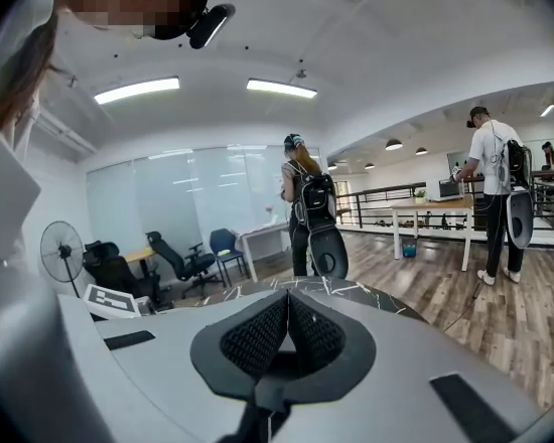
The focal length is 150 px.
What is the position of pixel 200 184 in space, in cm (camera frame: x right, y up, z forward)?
(-141.1, 66.9, 264.1)

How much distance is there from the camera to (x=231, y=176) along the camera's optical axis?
9.352 feet

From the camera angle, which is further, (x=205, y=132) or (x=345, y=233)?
(x=345, y=233)

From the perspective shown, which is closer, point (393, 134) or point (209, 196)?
point (209, 196)

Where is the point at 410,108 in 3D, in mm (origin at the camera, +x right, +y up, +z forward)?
(2185, 1885, 1607)

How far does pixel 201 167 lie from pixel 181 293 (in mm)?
2182

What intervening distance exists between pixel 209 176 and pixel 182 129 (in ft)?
3.612

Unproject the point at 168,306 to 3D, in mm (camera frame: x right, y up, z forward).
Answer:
(-1436, -1120, 1661)

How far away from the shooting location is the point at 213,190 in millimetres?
2733

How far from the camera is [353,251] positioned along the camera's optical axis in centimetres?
243.8

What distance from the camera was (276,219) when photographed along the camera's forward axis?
2.369m

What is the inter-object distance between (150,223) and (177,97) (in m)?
2.480

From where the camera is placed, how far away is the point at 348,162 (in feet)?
16.802

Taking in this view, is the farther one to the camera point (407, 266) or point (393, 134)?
point (393, 134)

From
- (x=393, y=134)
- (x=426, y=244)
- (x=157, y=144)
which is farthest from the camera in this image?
(x=393, y=134)

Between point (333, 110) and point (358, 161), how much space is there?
253.5cm

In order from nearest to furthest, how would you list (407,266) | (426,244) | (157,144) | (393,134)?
(407,266)
(426,244)
(157,144)
(393,134)

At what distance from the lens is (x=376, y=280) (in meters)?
1.463

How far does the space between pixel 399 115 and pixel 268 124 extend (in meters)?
2.656

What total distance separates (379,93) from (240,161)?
306.2cm

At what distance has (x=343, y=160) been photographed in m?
5.104

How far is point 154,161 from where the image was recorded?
2.282m

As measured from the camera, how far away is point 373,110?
2.221 metres
